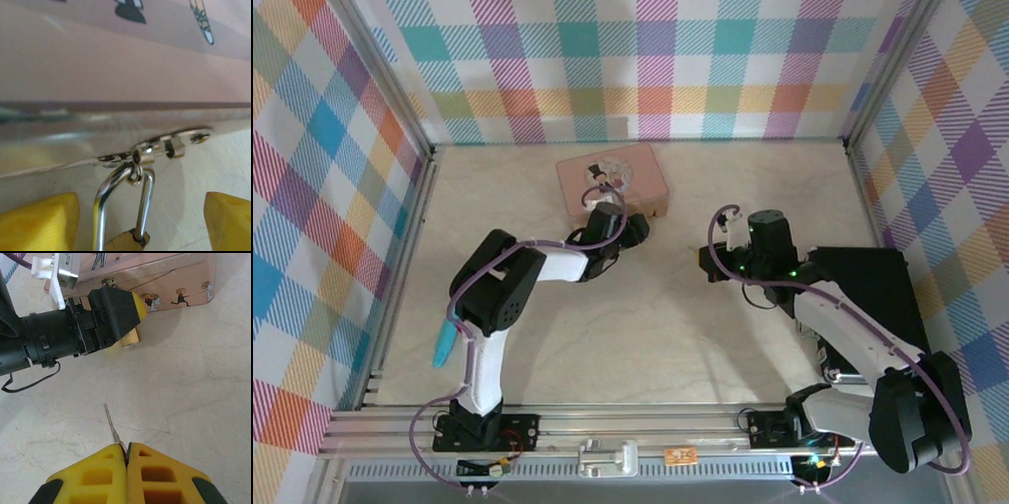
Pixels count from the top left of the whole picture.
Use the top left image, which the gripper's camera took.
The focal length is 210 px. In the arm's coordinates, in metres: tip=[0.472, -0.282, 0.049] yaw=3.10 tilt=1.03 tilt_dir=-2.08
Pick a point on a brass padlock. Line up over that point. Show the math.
Brass padlock: at (127, 241)
Going straight down, the gripper lands at: (113, 206)
Gap right in the image ≈ -0.003 m
Gap up in the image ≈ -0.015 m
Image right, in the arm's axes = (cos(yaw), sin(yaw)) = (cos(3.10), sin(3.10)) = (-0.999, 0.042)
Image up, in the arm's axes = (-sin(yaw), cos(yaw)) = (-0.042, -0.999)
Move = gap right × image right + gap up × image up = -0.003 × (-0.999, 0.042) + (-0.015) × (-0.042, -0.999) = (0.004, 0.015) m
Goal = tip + move = (0.472, -0.282) + (0.004, 0.015) = (0.476, -0.267) m
Length of the move = √(0.004² + 0.015²) = 0.016 m
Lined up to begin with (within 0.02 m)? 0.016 < 0.02, so yes
